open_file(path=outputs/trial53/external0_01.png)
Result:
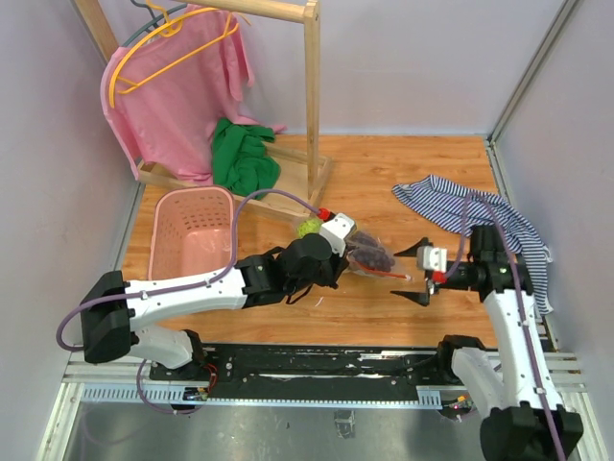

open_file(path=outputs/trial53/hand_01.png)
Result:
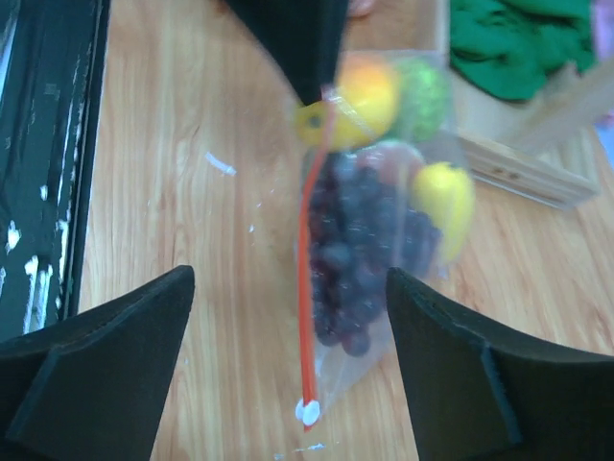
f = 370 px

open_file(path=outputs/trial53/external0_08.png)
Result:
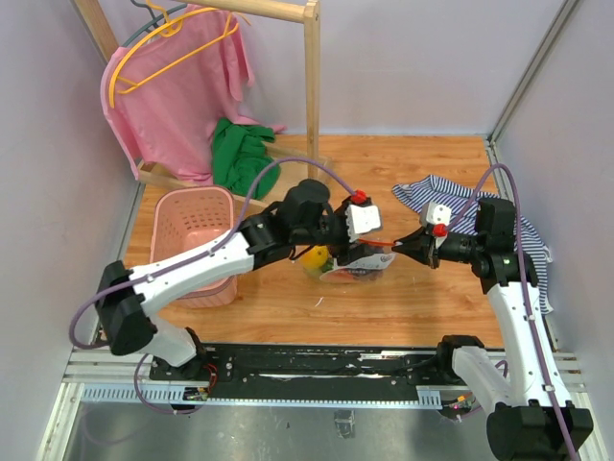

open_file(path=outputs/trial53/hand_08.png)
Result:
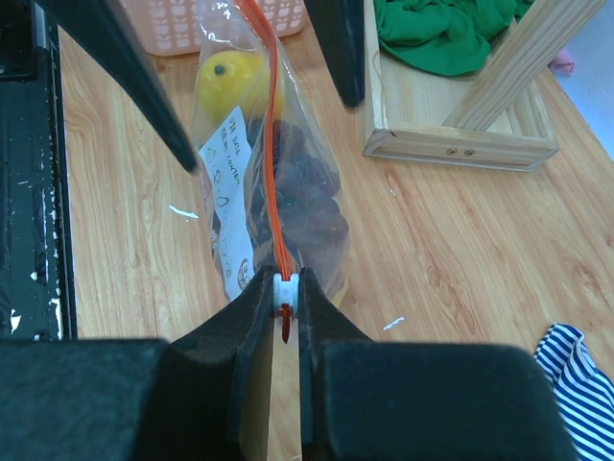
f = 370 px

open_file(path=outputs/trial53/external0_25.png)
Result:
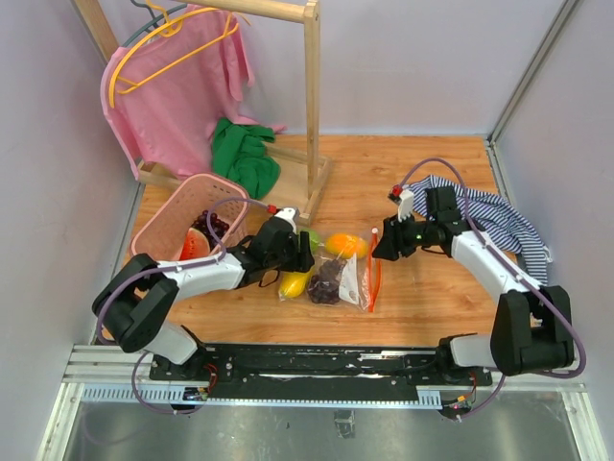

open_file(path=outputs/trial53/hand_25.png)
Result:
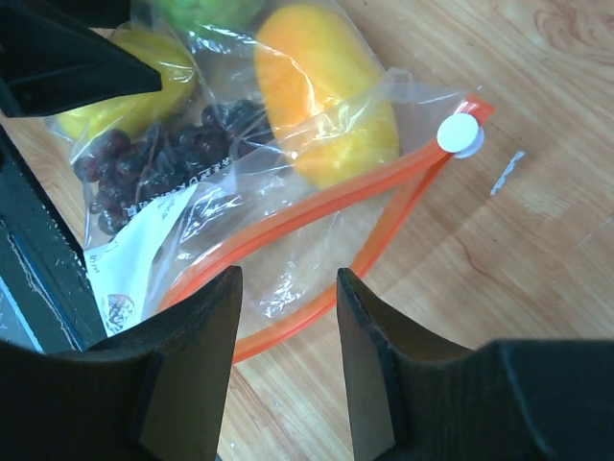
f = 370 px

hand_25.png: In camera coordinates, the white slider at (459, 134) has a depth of 0.15 m.
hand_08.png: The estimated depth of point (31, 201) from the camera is 0.38 m.
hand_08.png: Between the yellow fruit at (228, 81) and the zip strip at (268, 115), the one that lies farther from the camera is the yellow fruit.
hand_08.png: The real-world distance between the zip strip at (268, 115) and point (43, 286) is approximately 0.30 m.
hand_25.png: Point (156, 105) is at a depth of 0.24 m.
